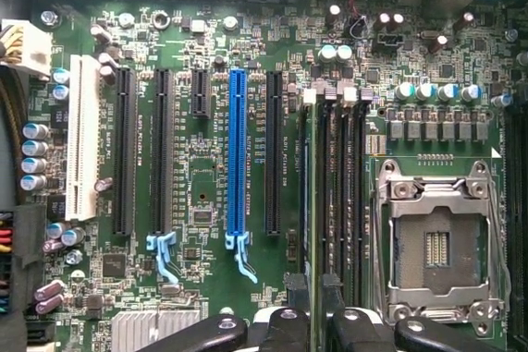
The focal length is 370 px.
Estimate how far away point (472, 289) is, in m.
0.213
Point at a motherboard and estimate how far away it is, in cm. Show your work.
Position in the image: (231, 148)
Edge pixels: (22, 181), (506, 178)
Span in the image = sqrt((506 - 22)**2 + (181 - 178)**2) = 484 px
True span ~ 27.7 cm
Depth = focal length * true span / span in the image = 370 * 27.7 / 484 = 21.2 cm
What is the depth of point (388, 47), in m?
0.213
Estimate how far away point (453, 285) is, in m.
0.214
